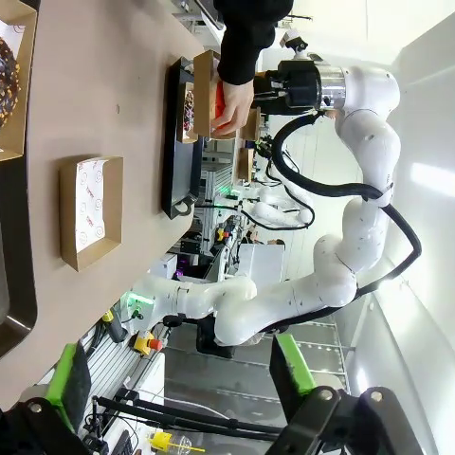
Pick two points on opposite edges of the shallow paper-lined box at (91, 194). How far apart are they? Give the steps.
Actual size ≈ 15.2 cm
Opposite edges: (91, 158), (91, 263)
Apparent size = 263 − 158 = 105 px
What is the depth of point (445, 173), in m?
2.369
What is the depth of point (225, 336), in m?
0.987
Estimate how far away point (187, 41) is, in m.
0.820
